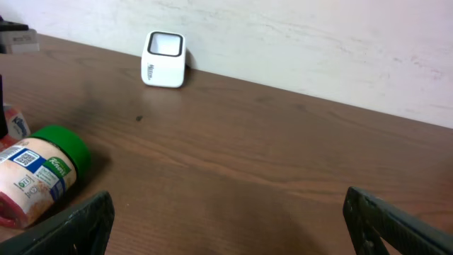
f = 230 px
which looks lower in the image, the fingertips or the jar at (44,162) The fingertips
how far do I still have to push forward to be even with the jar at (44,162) About 4.1 inches
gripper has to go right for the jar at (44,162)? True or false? False
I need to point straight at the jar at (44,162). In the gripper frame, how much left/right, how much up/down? 6.6 inches left, then 1.8 inches down
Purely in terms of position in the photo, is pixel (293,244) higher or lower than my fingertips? Lower
